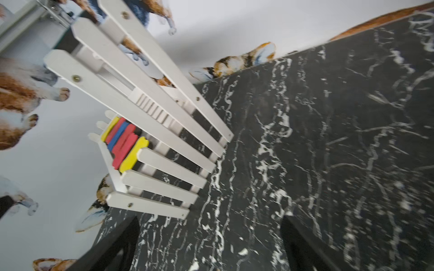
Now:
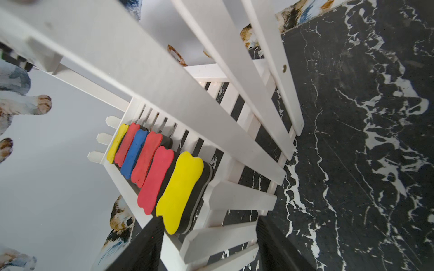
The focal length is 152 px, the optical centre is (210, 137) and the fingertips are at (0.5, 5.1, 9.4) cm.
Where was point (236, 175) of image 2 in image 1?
[163, 151]
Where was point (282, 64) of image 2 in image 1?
[195, 96]
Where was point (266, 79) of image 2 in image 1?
[185, 103]
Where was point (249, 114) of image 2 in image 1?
[172, 120]
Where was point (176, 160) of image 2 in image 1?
[136, 140]
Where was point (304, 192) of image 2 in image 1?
[221, 178]
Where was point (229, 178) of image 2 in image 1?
[157, 150]
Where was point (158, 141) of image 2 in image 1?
[132, 130]
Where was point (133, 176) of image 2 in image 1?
[113, 150]
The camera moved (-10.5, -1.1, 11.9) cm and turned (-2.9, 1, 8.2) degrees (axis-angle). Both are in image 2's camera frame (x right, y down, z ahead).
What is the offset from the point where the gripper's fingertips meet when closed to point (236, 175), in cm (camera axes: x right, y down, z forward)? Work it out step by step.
In image 1: (163, 151)
Lens distortion: small
Corrected for the turn = (163, 151) rotated by (2.9, -1, -8.2) degrees = (162, 150)
Shift in x = 162 - 236 = -74 px
Pixels from centre = 162 - 210 = -48 px
Depth = (focal length × move right - pixels from centre × move ahead) / shift = (152 × (-10.5) - (-48) × 11.9) / (-74) = (-1596 - (-571.2)) / (-74) = -1024.8 / (-74) = 13.8 cm
Right of the camera ≈ 2.4 cm
Down from the camera ≈ 3.3 cm
Offset = (right, down, depth) - fingertips = (2.4, 3.3, 13.8) - (0.5, 5.1, 9.4) = (1.9, -1.8, 4.4) cm
Would closing now pinch that exact spot? no
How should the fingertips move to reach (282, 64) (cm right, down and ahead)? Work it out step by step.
In image 1: (195, 96)
Lens distortion: small
Corrected for the turn = (195, 96) rotated by (2.9, -1, -8.2) degrees = (186, 90)
Shift in x = 186 - 282 = -96 px
Pixels from centre = 186 - 210 = -24 px
Depth = (focal length × move right - pixels from centre × move ahead) / shift = (152 × (-10.5) - (-24) × 11.9) / (-96) = (-1596 - (-285.6)) / (-96) = -1310.4 / (-96) = 13.7 cm
Right of the camera ≈ 6.4 cm
Down from the camera ≈ -6.1 cm
Offset = (right, down, depth) - fingertips = (6.4, -6.1, 13.7) - (0.5, 5.1, 9.4) = (5.9, -11.2, 4.3) cm
Would closing now pinch that exact spot? no
